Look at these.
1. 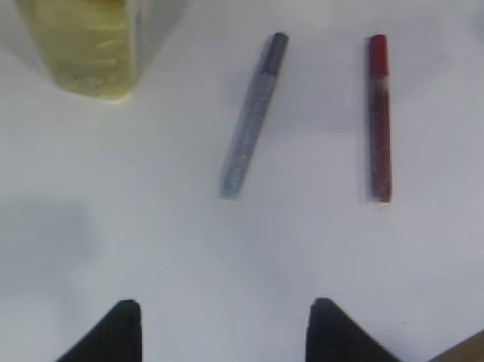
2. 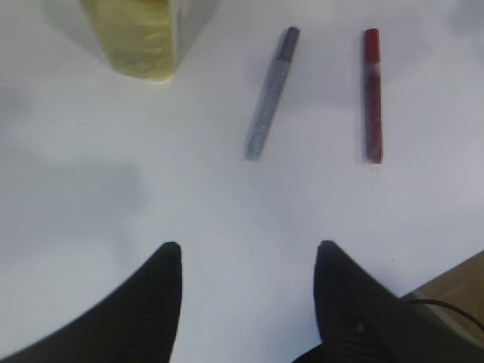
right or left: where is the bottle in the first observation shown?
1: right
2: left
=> 2
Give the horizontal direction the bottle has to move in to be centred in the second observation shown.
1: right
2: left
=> 1
